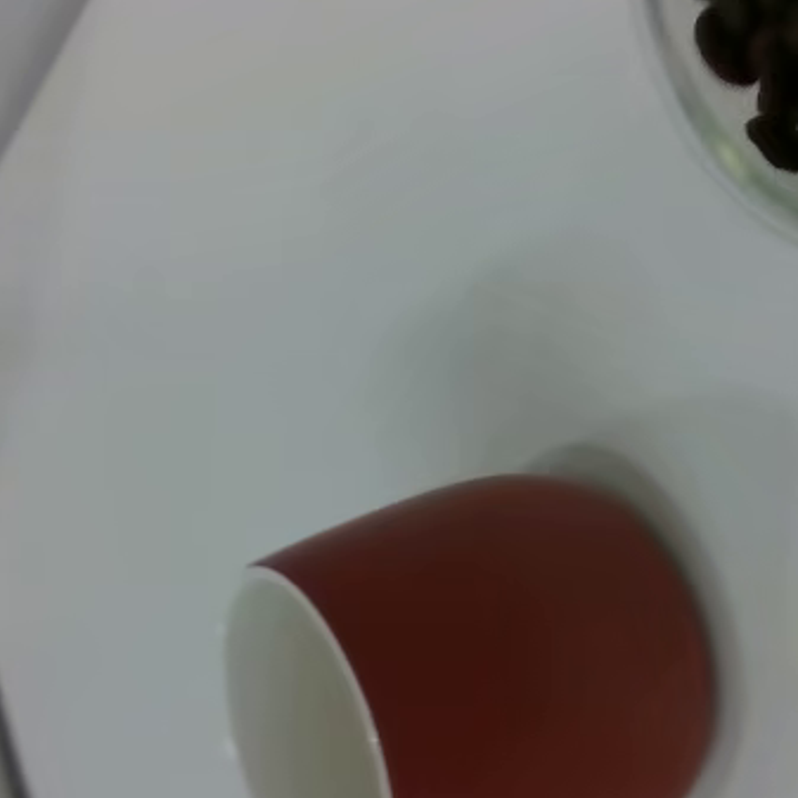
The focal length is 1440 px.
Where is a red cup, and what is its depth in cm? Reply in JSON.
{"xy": [470, 683], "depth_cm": 28.4}
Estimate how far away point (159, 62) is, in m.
0.489
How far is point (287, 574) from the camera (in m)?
0.293
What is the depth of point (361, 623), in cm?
28.2
